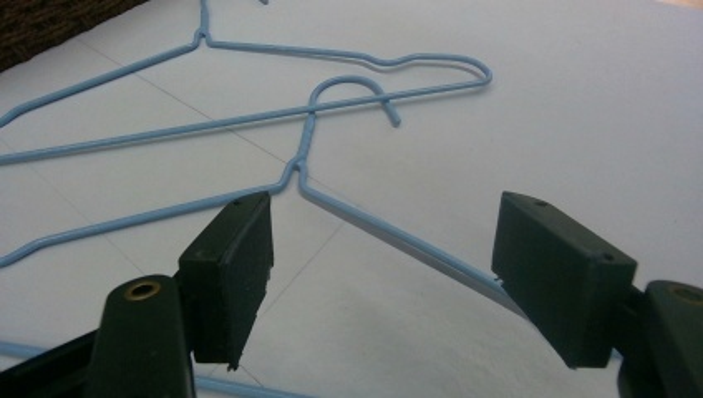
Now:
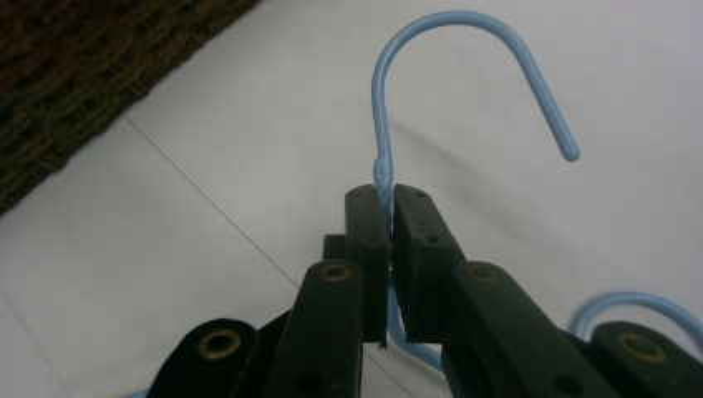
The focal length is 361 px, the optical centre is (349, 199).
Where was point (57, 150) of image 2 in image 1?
[26, 44]
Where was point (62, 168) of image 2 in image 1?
[28, 61]
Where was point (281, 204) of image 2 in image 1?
[165, 65]
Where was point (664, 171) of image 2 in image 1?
[374, 38]
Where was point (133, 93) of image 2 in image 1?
[82, 23]
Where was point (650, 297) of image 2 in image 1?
[355, 79]
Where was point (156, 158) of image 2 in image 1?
[92, 53]
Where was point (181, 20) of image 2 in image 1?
out of view
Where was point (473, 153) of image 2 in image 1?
[278, 38]
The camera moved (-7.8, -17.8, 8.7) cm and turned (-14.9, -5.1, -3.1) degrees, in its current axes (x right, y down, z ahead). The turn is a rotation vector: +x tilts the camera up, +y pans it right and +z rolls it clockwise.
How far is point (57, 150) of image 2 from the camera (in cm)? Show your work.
Match in image 1: (26, 44)
Lens distortion: small
With the camera's turn undone = (26, 44) rotated by (14.9, 5.1, 3.1) degrees = (45, -85)
Shift in y = -85 − 150 = -235 px
Pixels from centre = -85 − 199 = -284 px
Depth = (focal length × move down − pixels from centre × move ahead) ÷ shift = (361 × (-17.8) − (-284) × 8.7) ÷ (-235) = (-6425.8 − (-2470.8)) ÷ (-235) = -3955 ÷ (-235) = 16.8 cm
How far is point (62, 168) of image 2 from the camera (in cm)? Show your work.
Match in image 1: (28, 61)
Lens distortion: small
With the camera's turn undone = (28, 61) rotated by (14.9, 5.1, 3.1) degrees = (50, -64)
Shift in y = -64 − 168 = -232 px
Pixels from centre = -64 − 199 = -263 px
Depth = (focal length × move down − pixels from centre × move ahead) ÷ shift = (361 × (-17.8) − (-263) × 8.7) ÷ (-232) = (-6425.8 − (-2288.1)) ÷ (-232) = -4137.7 ÷ (-232) = 17.8 cm
